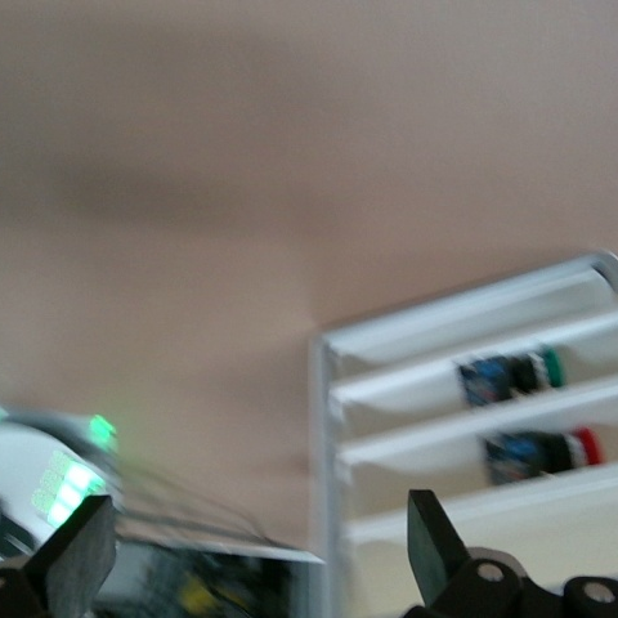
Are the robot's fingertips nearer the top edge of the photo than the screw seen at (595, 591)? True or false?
true
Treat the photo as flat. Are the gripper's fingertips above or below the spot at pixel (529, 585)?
above
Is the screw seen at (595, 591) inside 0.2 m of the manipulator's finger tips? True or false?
true
